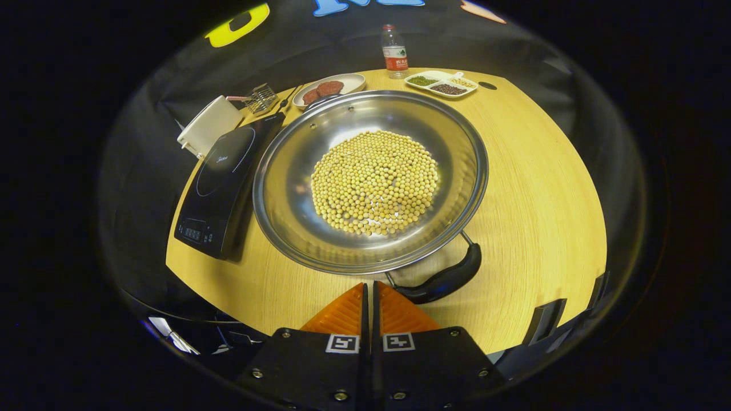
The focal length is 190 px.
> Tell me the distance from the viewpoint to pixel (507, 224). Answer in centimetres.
roughly 17.3 centimetres
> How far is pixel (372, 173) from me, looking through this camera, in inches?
roughly 8.7 inches
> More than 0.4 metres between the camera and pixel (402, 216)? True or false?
false
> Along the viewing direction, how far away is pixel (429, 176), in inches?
roughly 8.0 inches
